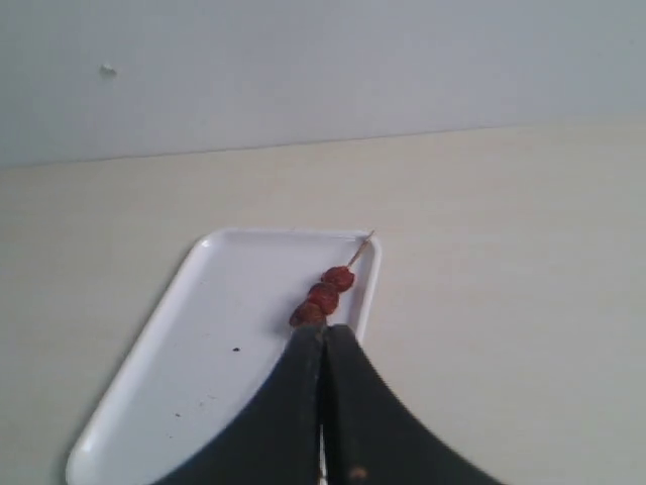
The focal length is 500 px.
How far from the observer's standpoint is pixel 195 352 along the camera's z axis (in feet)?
1.387

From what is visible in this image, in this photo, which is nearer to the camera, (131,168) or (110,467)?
(110,467)

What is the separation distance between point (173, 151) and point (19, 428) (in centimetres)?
38.7

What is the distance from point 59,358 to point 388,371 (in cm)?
30.0

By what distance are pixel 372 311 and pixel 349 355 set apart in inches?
12.60

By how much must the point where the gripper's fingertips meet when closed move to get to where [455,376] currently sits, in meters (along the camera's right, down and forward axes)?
(0.096, 0.078, 0.236)

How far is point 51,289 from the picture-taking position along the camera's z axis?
1.735 feet

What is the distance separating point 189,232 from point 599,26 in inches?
17.75

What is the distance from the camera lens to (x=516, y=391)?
0.338 meters

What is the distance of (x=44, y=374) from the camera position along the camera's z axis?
1.460 ft

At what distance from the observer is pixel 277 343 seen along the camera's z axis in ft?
1.347

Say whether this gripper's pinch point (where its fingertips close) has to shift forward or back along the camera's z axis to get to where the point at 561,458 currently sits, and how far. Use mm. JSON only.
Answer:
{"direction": "forward", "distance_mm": 182}

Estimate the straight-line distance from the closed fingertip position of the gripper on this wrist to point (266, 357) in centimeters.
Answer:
29.7

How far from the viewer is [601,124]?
1.706 ft

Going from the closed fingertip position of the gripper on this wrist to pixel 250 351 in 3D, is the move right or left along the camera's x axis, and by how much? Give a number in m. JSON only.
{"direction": "left", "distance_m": 0.057}

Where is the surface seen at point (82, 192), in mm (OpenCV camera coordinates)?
(-318, -39, 666)

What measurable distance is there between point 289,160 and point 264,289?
0.680 feet

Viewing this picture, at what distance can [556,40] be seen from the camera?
47.5cm

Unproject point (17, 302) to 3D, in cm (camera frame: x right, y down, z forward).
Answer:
(-31.8, 8.4, 52.6)

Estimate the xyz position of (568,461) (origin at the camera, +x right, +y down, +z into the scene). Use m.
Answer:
(0.148, 0.143, 0.300)

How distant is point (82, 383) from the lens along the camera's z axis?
1.404 feet

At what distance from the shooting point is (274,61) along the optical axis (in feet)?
1.816

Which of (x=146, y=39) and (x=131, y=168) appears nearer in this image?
(x=146, y=39)

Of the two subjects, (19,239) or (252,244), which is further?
(19,239)

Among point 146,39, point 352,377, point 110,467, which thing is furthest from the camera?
point 146,39

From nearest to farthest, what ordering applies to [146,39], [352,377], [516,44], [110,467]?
1. [352,377]
2. [110,467]
3. [516,44]
4. [146,39]

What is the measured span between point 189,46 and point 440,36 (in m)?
0.275
